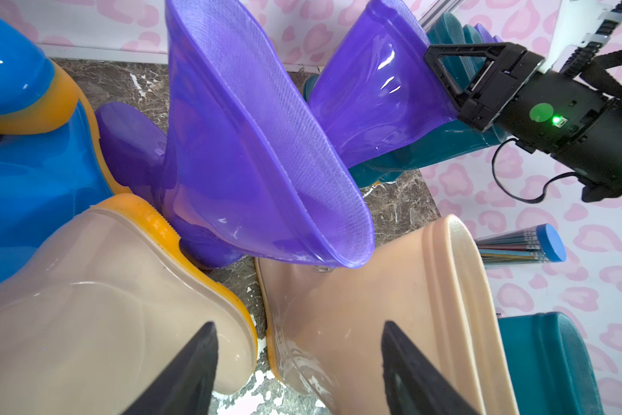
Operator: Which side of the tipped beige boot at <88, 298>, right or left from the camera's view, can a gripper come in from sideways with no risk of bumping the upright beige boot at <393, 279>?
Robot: left
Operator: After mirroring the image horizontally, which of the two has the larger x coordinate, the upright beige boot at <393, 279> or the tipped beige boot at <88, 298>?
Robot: the tipped beige boot
